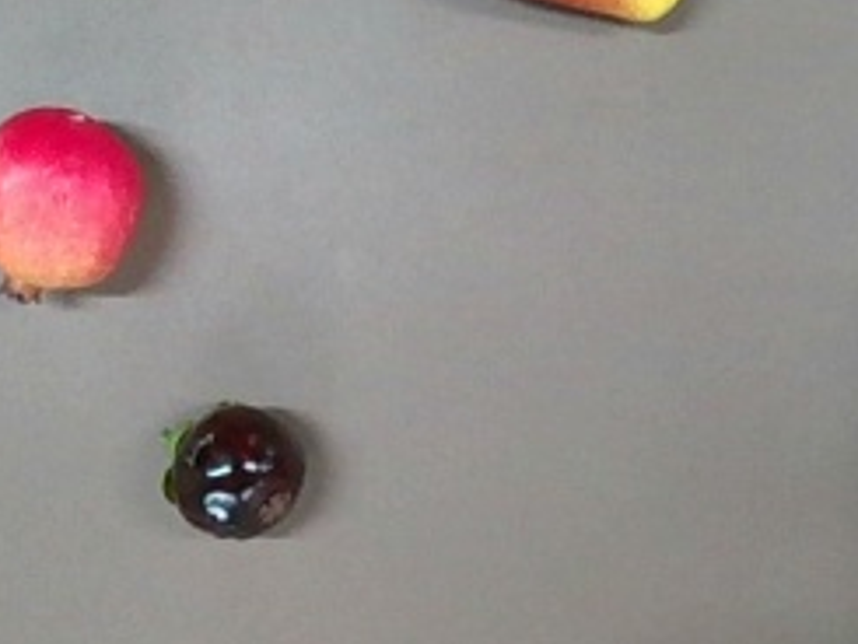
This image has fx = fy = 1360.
Ranking the objects by how close they appear to the image's bottom edge, closest first, does the round fruit near column 57, row 183 rank above the dark fruit near column 236, row 463?
Answer: no
A lid slides in horizontally and hides the dark fruit near column 236, row 463 only after hiding the round fruit near column 57, row 183. From which side of the image does it enter: left or right?
Answer: left
If a tool sweeps the dark fruit near column 236, row 463 leftward in the camera image, does the dark fruit near column 236, row 463 get closer to the round fruit near column 57, row 183?
Answer: yes
Taking image rows numbered from the bottom, is the row of the dark fruit near column 236, row 463 minus the row of the round fruit near column 57, row 183 negative or positive?
Answer: negative
